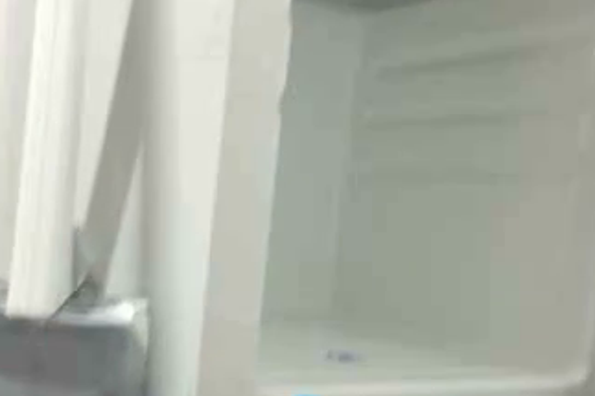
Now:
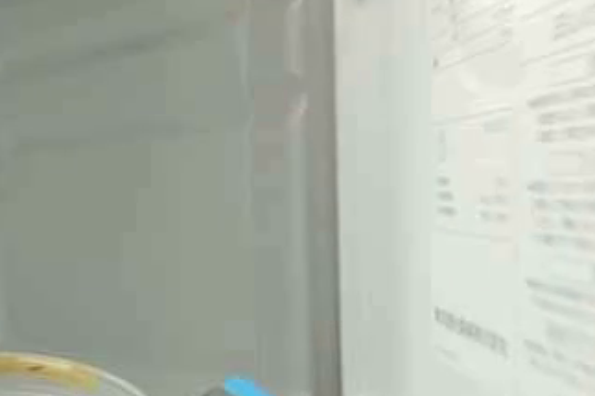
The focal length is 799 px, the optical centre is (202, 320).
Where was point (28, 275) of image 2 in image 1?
[360, 266]
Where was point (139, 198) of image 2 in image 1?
[471, 221]
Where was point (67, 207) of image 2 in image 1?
[406, 221]
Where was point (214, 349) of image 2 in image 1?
[514, 331]
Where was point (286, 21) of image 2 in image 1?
out of view
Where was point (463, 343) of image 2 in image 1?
out of view
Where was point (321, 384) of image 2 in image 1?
out of view
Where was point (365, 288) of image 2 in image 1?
out of view
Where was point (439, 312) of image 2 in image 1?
out of view
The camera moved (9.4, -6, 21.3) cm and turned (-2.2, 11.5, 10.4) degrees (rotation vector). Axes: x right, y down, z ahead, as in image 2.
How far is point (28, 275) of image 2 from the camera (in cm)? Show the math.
Match in image 1: (360, 266)
Lens distortion: small
Without the rotation = (360, 266) rotated by (2.2, -11.5, -10.4) degrees = (184, 224)
Disparity in x = 184 - 28 = 156 px
Pixels from centre = 184 - 202 = -18 px
Depth = (focal length × move right - pixels from centre × move ahead) / disparity = (799 × 9.4 - (-18) × 21.3) / 156 = (7510.6 - (-383.4)) / 156 = 7894 / 156 = 50.6 cm
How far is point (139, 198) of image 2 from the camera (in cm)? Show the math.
Match in image 1: (471, 221)
Lens distortion: small
Without the rotation = (471, 221) rotated by (2.2, -11.5, -10.4) degrees = (280, 164)
Disparity in x = 280 - 139 = 141 px
Pixels from centre = 280 - 202 = 78 px
Depth = (focal length × move right - pixels from centre × move ahead) / disparity = (799 × 9.4 - 78 × 21.3) / 141 = (7510.6 - 1661.4) / 141 = 5849.2 / 141 = 41.5 cm
